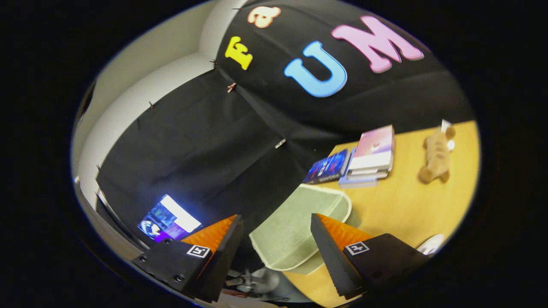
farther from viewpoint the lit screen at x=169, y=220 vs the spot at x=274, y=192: the spot at x=274, y=192
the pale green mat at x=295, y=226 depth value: 12.5 inches
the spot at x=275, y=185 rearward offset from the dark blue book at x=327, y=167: 18.0 inches
